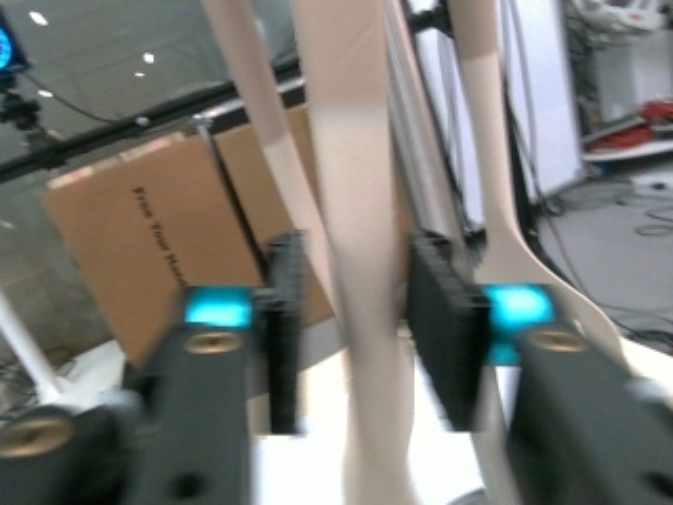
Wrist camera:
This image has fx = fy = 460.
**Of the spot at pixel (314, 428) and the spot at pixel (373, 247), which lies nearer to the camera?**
the spot at pixel (373, 247)

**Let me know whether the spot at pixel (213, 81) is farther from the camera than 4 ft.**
yes

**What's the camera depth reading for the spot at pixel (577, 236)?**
about 6.8 ft

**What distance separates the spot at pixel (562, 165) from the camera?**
about 7.8 ft

